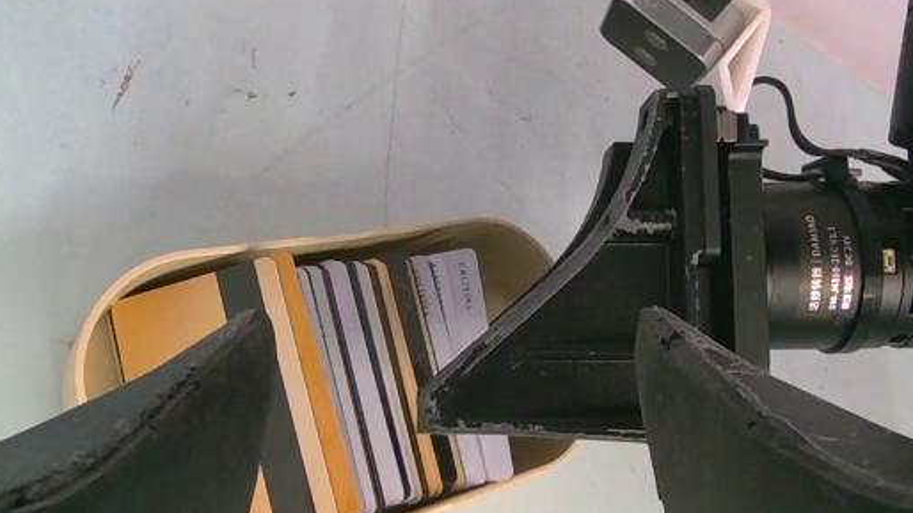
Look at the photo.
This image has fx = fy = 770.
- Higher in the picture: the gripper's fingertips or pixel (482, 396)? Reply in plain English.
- The gripper's fingertips are higher in the picture.
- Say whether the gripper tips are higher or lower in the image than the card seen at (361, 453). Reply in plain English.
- The gripper tips are higher in the image.
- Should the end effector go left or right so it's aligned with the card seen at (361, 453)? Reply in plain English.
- The answer is left.
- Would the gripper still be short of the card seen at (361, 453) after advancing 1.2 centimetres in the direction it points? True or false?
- True
